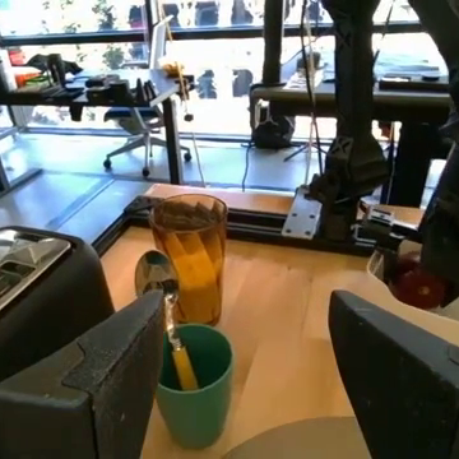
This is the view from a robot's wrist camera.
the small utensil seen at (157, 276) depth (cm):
37.2
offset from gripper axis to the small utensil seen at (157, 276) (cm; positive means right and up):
[-5.6, -10.7]
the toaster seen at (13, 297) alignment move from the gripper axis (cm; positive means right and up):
[-16.3, -10.2]
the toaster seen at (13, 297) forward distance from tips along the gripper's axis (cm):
18.9
